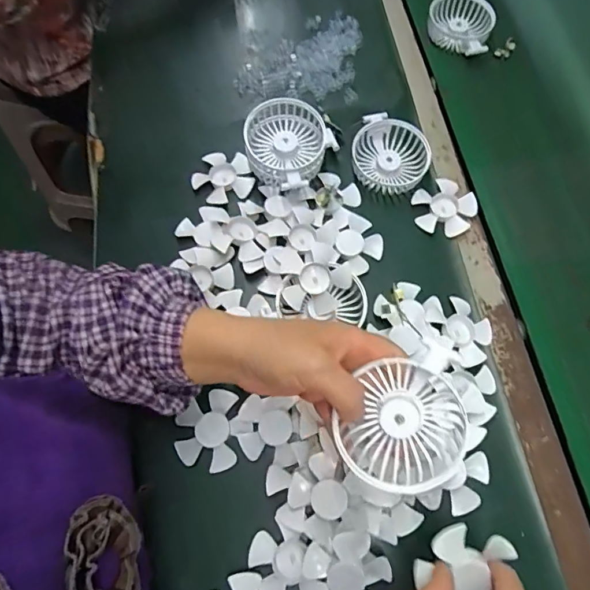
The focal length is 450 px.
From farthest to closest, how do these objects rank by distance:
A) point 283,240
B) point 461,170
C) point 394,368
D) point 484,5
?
point 484,5 → point 461,170 → point 283,240 → point 394,368

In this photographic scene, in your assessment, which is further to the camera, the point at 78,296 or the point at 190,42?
the point at 190,42

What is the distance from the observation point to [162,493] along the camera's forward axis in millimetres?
414

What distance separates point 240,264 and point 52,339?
20.4 cm

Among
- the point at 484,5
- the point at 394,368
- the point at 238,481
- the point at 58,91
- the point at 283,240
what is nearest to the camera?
the point at 394,368

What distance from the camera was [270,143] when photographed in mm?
515

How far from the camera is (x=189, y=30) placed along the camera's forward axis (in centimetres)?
66.9

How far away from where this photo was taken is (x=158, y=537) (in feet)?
1.317

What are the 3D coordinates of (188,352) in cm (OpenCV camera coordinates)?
(-7.4, 4.0, 32.1)

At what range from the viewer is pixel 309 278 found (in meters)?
0.453

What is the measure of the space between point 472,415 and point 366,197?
0.265 m

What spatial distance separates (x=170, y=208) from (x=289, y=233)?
0.145 metres

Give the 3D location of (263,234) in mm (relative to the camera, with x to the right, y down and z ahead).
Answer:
(-33, -67, 492)

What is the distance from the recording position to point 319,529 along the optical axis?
1.259 ft

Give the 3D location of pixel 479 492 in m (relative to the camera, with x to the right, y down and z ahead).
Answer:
(0.166, 0.176, 0.401)

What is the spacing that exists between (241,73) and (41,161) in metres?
0.785

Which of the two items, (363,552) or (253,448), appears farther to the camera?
(253,448)

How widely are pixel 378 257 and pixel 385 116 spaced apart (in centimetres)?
17.4

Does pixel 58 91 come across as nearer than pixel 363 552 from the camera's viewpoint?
No

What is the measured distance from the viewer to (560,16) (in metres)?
0.714

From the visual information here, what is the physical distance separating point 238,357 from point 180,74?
0.475 meters

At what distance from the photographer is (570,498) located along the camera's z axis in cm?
40.1

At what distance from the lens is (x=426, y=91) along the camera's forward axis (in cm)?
58.6
